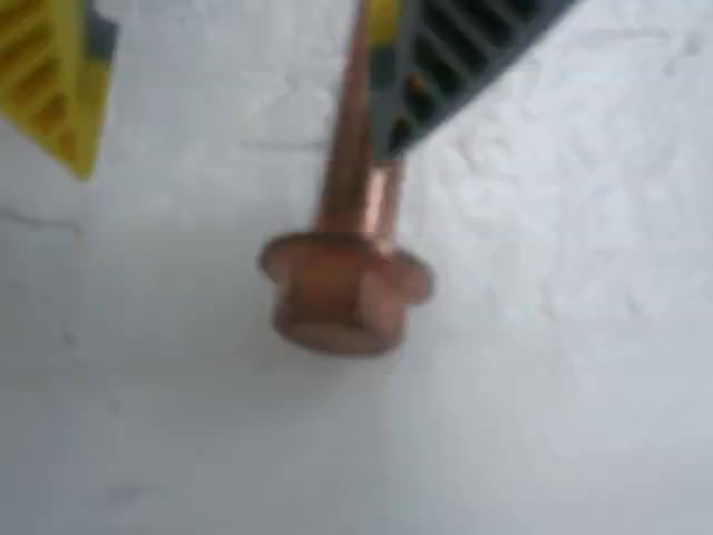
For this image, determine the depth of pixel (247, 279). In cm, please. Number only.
16.5
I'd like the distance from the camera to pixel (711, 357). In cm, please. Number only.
14.8
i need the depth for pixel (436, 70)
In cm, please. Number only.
8.3
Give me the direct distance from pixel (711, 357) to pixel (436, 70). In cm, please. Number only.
12.7
